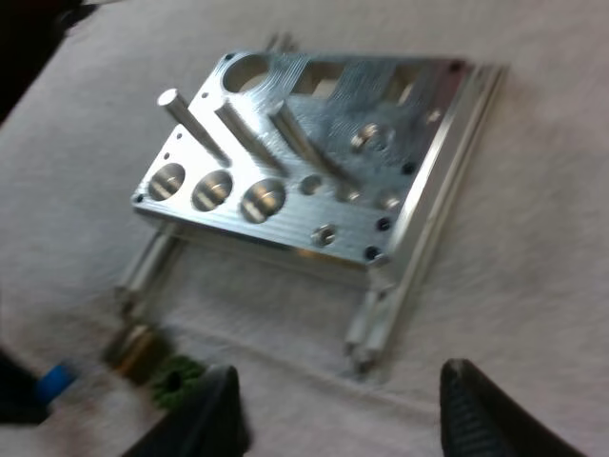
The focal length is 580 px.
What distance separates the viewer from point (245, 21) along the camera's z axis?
64.8 cm

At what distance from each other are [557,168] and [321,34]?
287 mm

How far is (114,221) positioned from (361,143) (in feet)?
0.897

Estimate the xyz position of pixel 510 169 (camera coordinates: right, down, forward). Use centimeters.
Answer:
(14.3, -4.9, 41.9)

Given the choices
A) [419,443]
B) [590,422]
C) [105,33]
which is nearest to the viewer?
[590,422]

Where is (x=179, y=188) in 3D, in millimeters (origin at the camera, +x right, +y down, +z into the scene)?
(-107, -40, 470)

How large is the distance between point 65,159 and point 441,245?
445 millimetres

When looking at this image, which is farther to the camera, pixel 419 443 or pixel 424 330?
pixel 424 330

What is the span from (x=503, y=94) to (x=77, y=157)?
44.6 cm

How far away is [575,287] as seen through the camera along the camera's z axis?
35.7 centimetres

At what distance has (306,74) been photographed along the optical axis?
47.9 cm

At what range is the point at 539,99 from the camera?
1.451 ft

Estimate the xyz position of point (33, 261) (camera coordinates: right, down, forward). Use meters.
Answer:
(-0.276, 0.024, 0.581)

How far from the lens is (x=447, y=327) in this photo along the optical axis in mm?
375

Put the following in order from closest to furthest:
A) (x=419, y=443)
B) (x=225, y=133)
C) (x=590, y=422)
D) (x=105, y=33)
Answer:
(x=590, y=422), (x=419, y=443), (x=225, y=133), (x=105, y=33)

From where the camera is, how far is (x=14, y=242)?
609 millimetres

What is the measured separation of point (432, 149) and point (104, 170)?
0.371 meters

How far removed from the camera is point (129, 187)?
22.75 inches

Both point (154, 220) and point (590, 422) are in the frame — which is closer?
point (590, 422)

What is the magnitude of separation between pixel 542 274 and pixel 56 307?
16.39 inches

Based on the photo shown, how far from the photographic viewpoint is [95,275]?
534mm

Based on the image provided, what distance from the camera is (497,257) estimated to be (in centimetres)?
38.7
